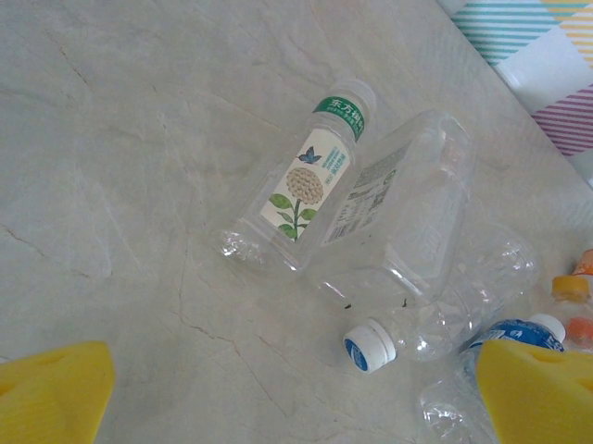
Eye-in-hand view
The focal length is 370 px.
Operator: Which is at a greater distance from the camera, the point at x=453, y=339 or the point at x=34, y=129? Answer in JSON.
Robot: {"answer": "point at x=453, y=339"}
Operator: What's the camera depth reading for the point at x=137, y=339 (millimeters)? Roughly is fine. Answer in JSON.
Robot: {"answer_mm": 200}
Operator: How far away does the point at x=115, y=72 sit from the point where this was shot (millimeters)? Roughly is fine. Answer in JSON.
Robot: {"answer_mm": 232}
